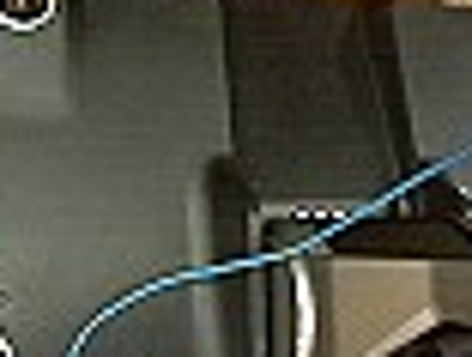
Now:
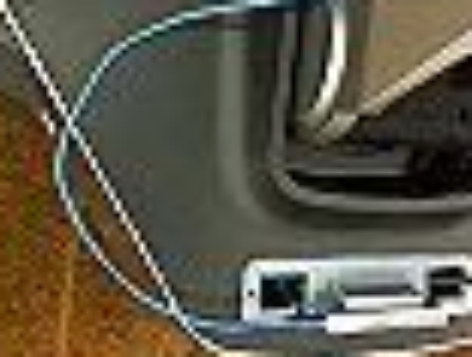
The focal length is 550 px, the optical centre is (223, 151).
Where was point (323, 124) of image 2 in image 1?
out of view
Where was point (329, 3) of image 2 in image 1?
[293, 263]
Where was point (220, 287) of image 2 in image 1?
out of view
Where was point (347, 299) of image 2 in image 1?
out of view
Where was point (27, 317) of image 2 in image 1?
out of view
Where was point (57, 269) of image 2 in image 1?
out of view
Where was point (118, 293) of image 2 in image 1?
out of view
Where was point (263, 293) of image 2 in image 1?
out of view
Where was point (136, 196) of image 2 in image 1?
out of view
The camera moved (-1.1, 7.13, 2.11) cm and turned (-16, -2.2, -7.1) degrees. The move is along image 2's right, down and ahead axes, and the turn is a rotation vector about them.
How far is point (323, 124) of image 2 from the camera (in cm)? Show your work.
Match in image 1: out of view, so can't triangulate
Depth ≈ 36.7 cm
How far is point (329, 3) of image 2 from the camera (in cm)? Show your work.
Match in image 1: (293, 263)
Lens distortion: small
Corrected for the turn = (293, 263) rotated by (16, 2.2, 7.1) degrees = (308, 117)
Disparity in y = 117 - 3 = 114 px
Pixels from centre = 117 - 151 = -34 px
Depth = (focal length * move down - pixels from centre * move ahead) / disparity = (550 * 7.13 - (-34) * 2.11) / 114 = (3921.5 - (-71.74)) / 114 = 3993.24 / 114 = 35.0 cm
